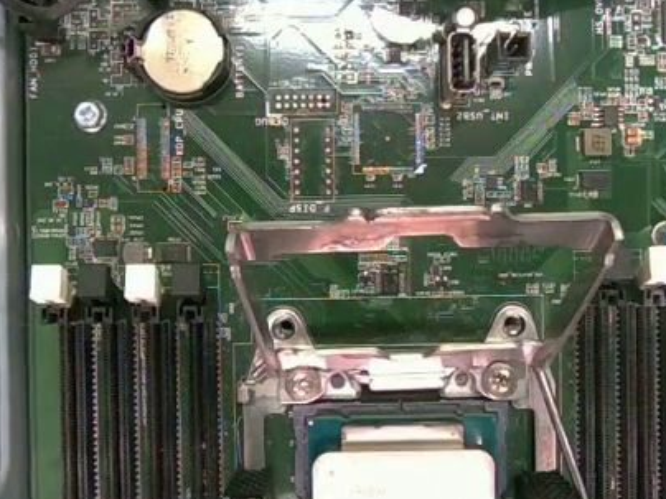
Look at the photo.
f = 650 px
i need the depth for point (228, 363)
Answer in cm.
Roughly 16.1 centimetres from the viewpoint.

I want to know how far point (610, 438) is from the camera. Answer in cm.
15.7 centimetres from the camera.

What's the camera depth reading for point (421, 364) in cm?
Somewhere near 15.6 centimetres.

